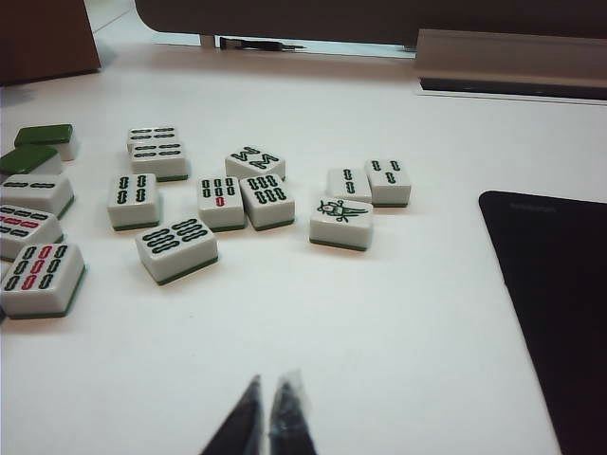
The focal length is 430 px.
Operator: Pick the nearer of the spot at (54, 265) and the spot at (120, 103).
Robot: spot at (54, 265)
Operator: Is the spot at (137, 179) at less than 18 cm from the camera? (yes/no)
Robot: no
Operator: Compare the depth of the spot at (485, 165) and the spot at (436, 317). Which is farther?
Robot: spot at (485, 165)
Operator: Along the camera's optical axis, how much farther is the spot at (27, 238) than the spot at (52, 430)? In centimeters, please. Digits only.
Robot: 7.5
